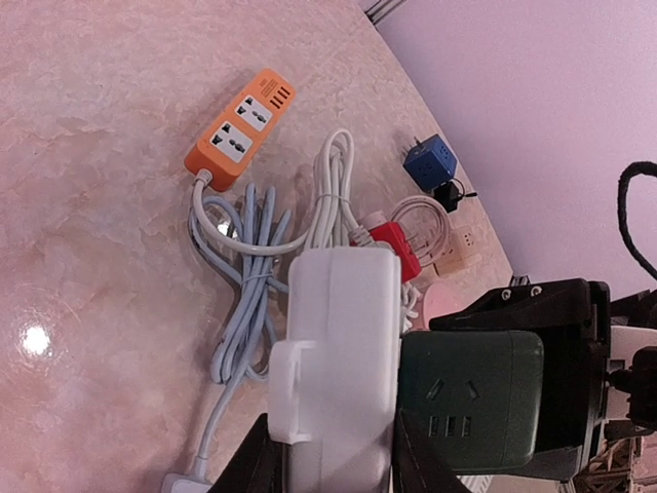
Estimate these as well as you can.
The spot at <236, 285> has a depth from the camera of 12.0 in.
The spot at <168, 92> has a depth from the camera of 12.3 in.
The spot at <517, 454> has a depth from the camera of 4.4 in.
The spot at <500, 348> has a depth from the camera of 4.8 in.
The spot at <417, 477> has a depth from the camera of 2.5 in.
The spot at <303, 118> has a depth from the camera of 17.0 in.
